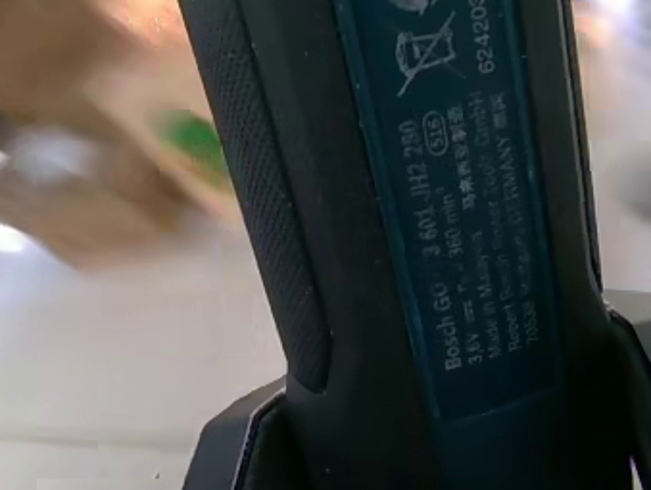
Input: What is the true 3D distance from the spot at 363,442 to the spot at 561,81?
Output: 0.037 meters.
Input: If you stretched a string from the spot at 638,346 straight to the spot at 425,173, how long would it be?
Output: 0.028 meters.
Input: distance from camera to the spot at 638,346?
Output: 0.069 meters.
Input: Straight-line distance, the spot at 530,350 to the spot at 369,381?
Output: 0.015 meters.
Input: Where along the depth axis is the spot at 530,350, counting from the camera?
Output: 0.066 meters.
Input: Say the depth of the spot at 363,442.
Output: 0.070 meters.
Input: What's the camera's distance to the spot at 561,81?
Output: 0.063 meters.
